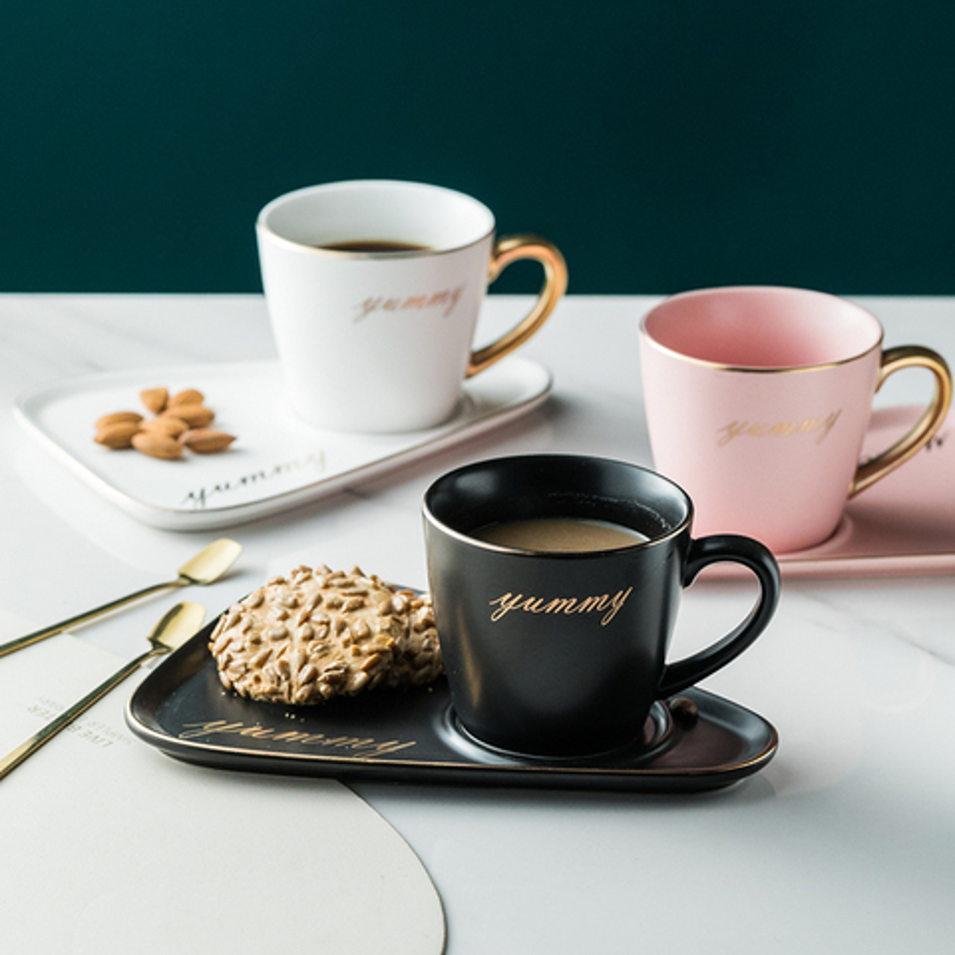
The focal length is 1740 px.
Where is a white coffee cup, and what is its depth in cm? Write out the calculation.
Position in the image: (388, 301)
Opposite edges: (273, 325), (560, 261)
Span in pixels = sqrt((560 - 273)^2 + (325 - 261)^2) = 294 px
Real span ≈ 12.5 cm
Distance = focal length * real span / span in pixels = 1740 * 12.5 / 294 = 74.0 cm
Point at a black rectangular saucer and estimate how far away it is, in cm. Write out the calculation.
Position in the image: (430, 735)
Opposite edges: (126, 717), (770, 759)
Span in pixels = sqrt((770 - 126)^2 + (759 - 717)^2) = 645 px
Real span ≈ 19.5 cm
Distance = focal length * real span / span in pixels = 1740 * 19.5 / 645 = 52.6 cm
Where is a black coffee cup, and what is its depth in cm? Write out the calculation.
Position in the image: (572, 603)
Opposite edges: (436, 603), (778, 595)
Span in pixels = sqrt((778 - 436)^2 + (603 - 595)^2) = 342 px
Real span ≈ 10.1 cm
Distance = focal length * real span / span in pixels = 1740 * 10.1 / 342 = 51.4 cm
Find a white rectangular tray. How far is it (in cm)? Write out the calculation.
Position in the image: (257, 448)
Opposite edges: (34, 436), (548, 392)
Span in pixels = sqrt((548 - 34)^2 + (436 - 392)^2) = 516 px
Real span ≈ 21.8 cm
Distance = focal length * real span / span in pixels = 1740 * 21.8 / 516 = 73.5 cm
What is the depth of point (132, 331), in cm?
88.2
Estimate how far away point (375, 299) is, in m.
0.719
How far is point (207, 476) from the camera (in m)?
0.711
